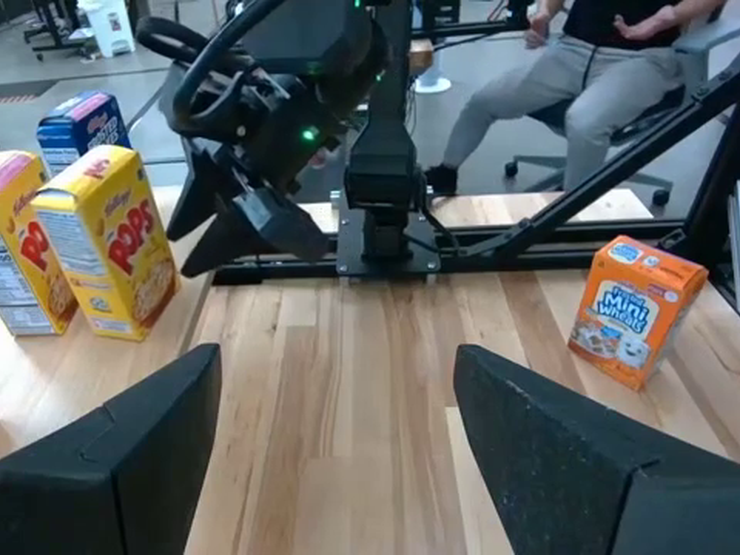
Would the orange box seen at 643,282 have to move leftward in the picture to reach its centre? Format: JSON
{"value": "yes"}
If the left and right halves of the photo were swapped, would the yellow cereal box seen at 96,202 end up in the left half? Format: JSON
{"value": "no"}
